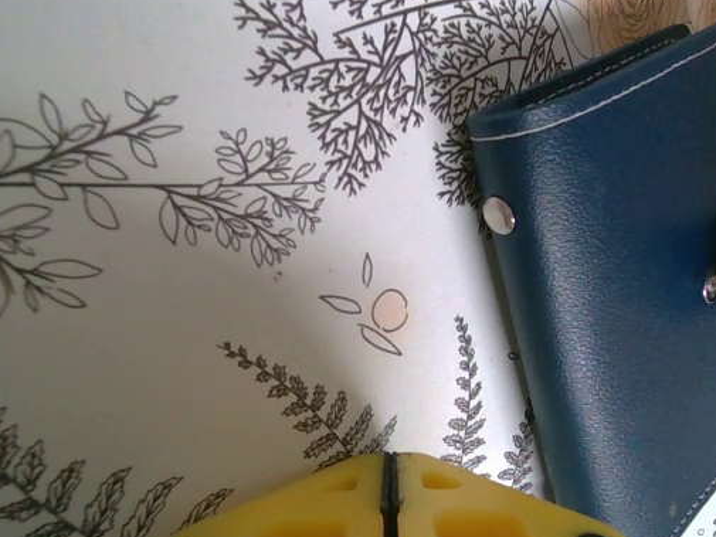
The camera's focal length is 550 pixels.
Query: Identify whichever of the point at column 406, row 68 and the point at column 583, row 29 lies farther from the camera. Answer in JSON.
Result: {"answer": "point at column 583, row 29"}
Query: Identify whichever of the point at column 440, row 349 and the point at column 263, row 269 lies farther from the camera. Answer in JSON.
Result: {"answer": "point at column 440, row 349"}
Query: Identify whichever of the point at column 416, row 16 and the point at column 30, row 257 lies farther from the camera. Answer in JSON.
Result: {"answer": "point at column 416, row 16"}
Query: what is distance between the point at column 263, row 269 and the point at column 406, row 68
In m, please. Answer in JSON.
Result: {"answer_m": 0.039}
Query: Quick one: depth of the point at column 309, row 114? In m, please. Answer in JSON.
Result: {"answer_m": 0.078}
